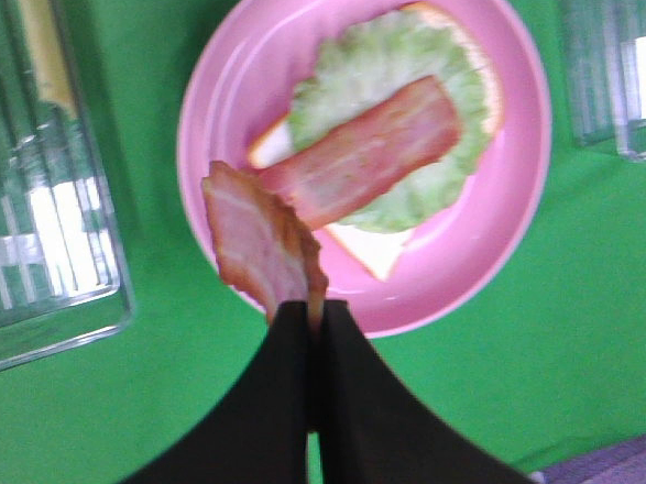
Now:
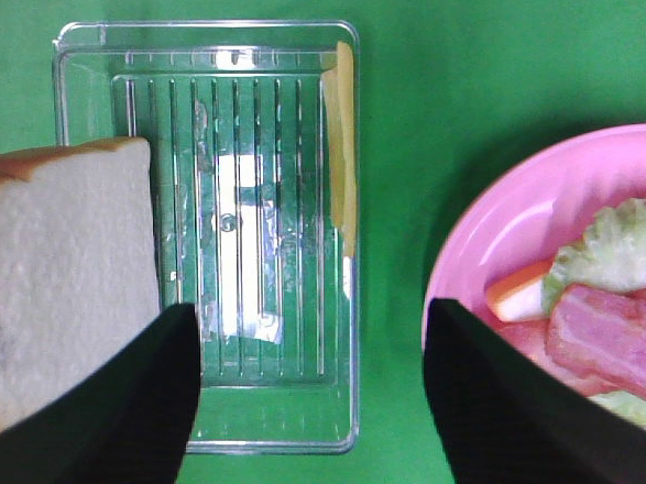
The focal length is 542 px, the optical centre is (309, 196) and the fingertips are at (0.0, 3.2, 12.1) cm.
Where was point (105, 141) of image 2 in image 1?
out of view
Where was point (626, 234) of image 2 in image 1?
[349, 59]
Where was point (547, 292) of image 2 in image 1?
[293, 129]
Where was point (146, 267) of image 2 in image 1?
out of view
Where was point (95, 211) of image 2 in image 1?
out of view
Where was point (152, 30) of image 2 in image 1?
out of view
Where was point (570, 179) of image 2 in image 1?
[297, 12]
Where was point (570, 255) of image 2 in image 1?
[305, 90]
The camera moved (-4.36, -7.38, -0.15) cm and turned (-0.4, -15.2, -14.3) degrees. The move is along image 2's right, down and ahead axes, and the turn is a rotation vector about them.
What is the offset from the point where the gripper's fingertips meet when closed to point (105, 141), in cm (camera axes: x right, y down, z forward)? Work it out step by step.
In image 1: out of view, so can't triangulate
Estimated depth ≈ 26.1 cm
Right of the camera = (x - centre x) * depth / focal length = (105 - 309) * 26.1 / 542 = -9.8 cm
Down from the camera = (y - centre y) * depth / focal length = (141 - 196) * 26.1 / 542 = -2.6 cm
From the fingertips = (right, down, depth) - fingertips = (-9.8, -2.6, 26.1) - (0.0, 3.2, 12.1) = (-9.8, -5.8, 14.0) cm
Is that point where the fingertips would close? no
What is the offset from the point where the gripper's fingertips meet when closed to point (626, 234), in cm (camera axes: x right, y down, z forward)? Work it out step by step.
In image 1: (349, 59)
Lens distortion: small
Without the rotation = (349, 59) rotated by (0.4, 15.2, 14.3) degrees = (535, 80)
Disparity in y = 80 - 234 = -154 px
Pixels from centre = 80 - 196 = -116 px
Depth = (focal length * move down - pixels from centre * move ahead) / disparity = (542 * (-7.38) - (-116) * (-0.15)) / (-154) = (-3999.96 - 17.4) / (-154) = -4017.36 / (-154) = 26.1 cm
Right of the camera ≈ 15.1 cm
Down from the camera ≈ 1.8 cm
From the fingertips = (right, down, depth) - fingertips = (15.1, 1.8, 26.1) - (0.0, 3.2, 12.1) = (15.1, -1.4, 14.0) cm
Is that point where the fingertips would close? no
